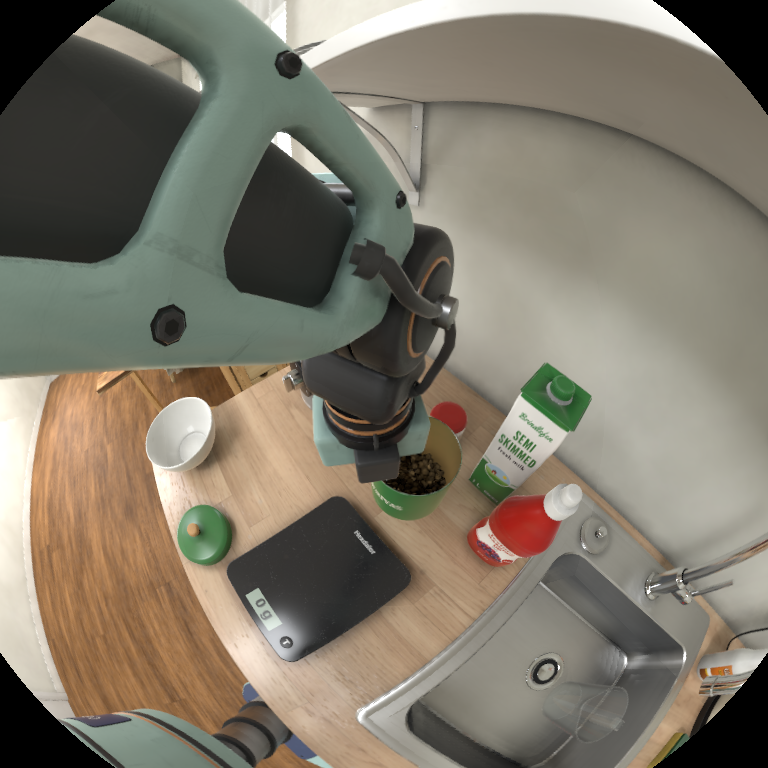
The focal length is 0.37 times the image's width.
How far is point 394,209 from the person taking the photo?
7.1 cm

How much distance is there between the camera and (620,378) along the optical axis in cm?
28.6

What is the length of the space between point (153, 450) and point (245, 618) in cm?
32.5

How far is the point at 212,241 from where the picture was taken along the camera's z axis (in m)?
0.032

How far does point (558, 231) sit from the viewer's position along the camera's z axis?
267 millimetres

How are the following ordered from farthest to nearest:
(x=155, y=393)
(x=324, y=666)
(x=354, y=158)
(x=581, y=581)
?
1. (x=155, y=393)
2. (x=581, y=581)
3. (x=324, y=666)
4. (x=354, y=158)

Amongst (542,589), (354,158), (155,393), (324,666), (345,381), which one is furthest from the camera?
(155,393)

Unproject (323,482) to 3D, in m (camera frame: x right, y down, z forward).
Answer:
(-0.095, 0.155, 0.420)

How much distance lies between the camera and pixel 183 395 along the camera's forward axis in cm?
168.9

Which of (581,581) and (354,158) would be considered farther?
(581,581)

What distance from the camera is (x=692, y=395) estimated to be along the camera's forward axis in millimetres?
197

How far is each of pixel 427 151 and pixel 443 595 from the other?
25.69 inches

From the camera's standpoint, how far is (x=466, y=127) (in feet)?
0.864

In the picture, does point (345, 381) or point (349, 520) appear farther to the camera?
point (349, 520)

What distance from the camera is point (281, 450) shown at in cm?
45.6

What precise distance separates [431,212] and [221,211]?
1.527 ft

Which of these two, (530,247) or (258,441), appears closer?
(530,247)

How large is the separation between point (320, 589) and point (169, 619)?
4.551 feet

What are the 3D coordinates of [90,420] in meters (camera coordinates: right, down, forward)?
(-2.534, 0.315, 1.475)

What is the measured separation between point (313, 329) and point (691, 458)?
48.3 centimetres

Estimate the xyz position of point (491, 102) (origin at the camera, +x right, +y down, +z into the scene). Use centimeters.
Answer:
(13.8, -36.1, 21.3)

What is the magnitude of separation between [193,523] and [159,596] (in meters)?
1.318

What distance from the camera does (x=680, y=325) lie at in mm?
187
